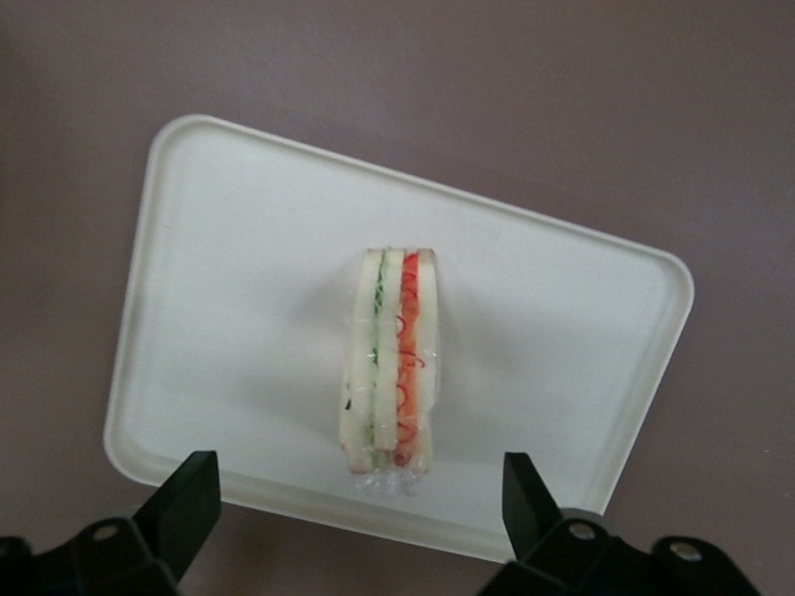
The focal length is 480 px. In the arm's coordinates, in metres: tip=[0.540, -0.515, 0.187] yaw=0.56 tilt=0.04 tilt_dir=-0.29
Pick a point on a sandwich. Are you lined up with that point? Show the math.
Sandwich: at (391, 360)
Where the gripper would land: (372, 352)
Offset right in the picture ≈ 0.011 m
Offset up in the picture ≈ -0.005 m
Picture right, in the arm's axes = (cos(yaw), sin(yaw)) = (cos(0.56), sin(0.56)) = (0.847, 0.531)
Picture up, in the arm's axes = (-sin(yaw), cos(yaw)) = (-0.531, 0.847)
Move = offset right * picture right + offset up * picture up = 0.011 * (0.847, 0.531) + (-0.005) * (-0.531, 0.847) = (0.012, 0.002) m
New position = tip + move = (0.540, -0.515) + (0.012, 0.002) = (0.552, -0.513) m
Length of the move = sqrt(0.012^2 + 0.002^2) = 0.012 m
Lined up (within 0.02 m)? 0.012 < 0.02, so yes
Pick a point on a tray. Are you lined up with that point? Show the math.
Tray: at (237, 312)
Where the gripper would land: (372, 352)
Offset right in the picture ≈ -0.096 m
Offset up in the picture ≈ 0.013 m
Picture right, in the arm's axes = (cos(yaw), sin(yaw)) = (cos(0.56), sin(0.56)) = (0.847, 0.531)
Picture up, in the arm's axes = (-sin(yaw), cos(yaw)) = (-0.531, 0.847)
Move = offset right * picture right + offset up * picture up = -0.096 * (0.847, 0.531) + 0.013 * (-0.531, 0.847) = (-0.088, -0.040) m
New position = tip + move = (0.540, -0.515) + (-0.088, -0.040) = (0.452, -0.555) m
Length of the move = sqrt((-0.088)^2 + (-0.040)^2) = 0.097 m
Lined up (within 0.02 m)? 0.097 >= 0.02, so no
